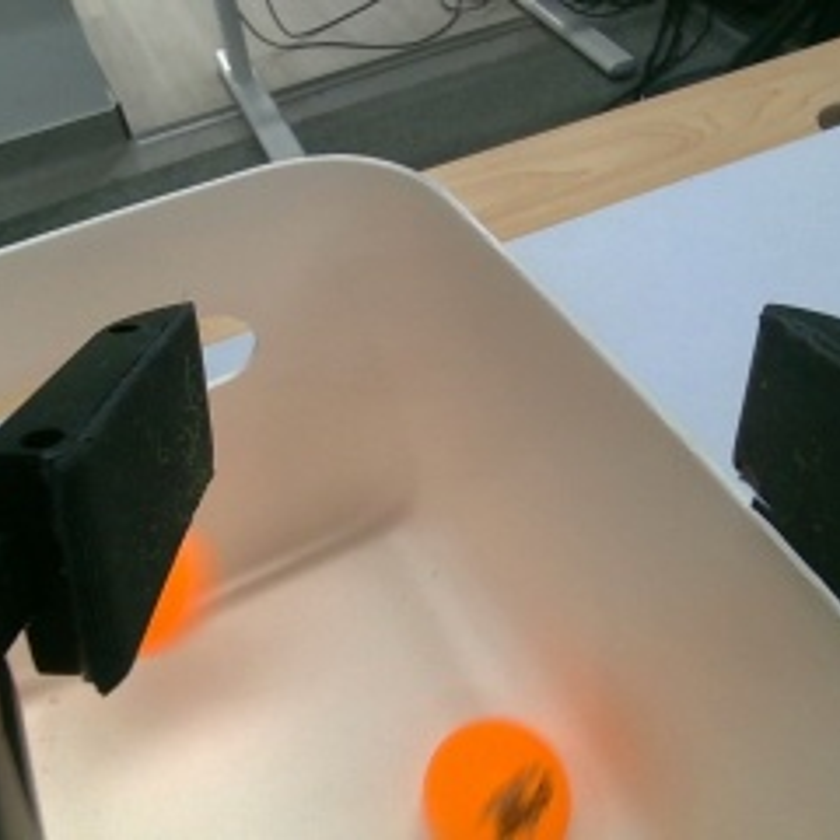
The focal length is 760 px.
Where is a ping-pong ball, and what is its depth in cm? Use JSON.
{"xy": [495, 789], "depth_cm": 21.0}
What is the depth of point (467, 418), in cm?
21.2
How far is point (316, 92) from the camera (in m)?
1.69
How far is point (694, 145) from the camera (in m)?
0.46
